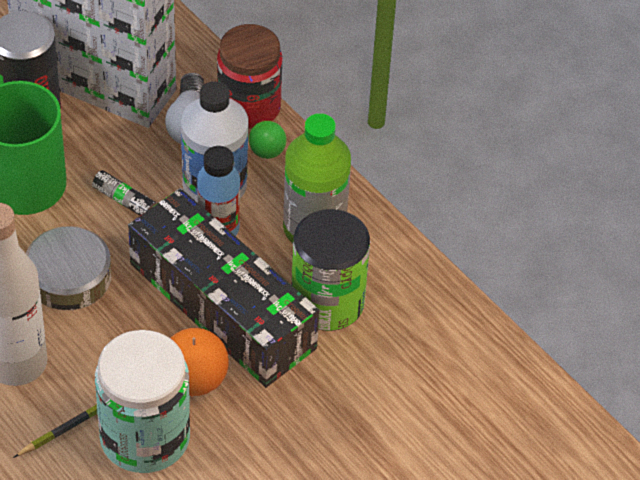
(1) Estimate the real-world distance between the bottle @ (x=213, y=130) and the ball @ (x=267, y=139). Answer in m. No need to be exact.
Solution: Roughly 0.1 meters in a straight line.
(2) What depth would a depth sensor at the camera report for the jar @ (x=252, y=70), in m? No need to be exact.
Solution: Estimated at 2.2 meters.
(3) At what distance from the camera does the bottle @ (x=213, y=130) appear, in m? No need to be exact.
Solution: 2.2 meters.
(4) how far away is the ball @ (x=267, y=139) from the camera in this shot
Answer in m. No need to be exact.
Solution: The camera is 2.3 meters from the ball @ (x=267, y=139).
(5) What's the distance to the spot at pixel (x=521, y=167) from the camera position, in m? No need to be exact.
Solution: Somewhere near 3.4 meters.
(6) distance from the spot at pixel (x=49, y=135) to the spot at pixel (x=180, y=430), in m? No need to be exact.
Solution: Roughly 0.3 meters in a straight line.
